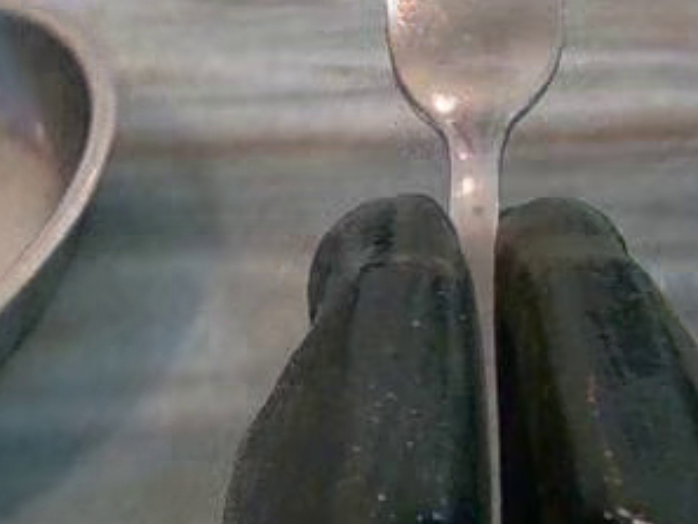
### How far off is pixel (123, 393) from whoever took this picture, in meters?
~0.169 meters

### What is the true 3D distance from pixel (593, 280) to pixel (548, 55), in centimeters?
~5.1 centimeters

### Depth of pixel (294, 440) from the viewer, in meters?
~0.066 meters

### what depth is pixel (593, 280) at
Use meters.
~0.077 meters

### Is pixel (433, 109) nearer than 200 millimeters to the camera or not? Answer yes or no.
Yes

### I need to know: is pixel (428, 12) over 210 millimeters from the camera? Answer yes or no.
No

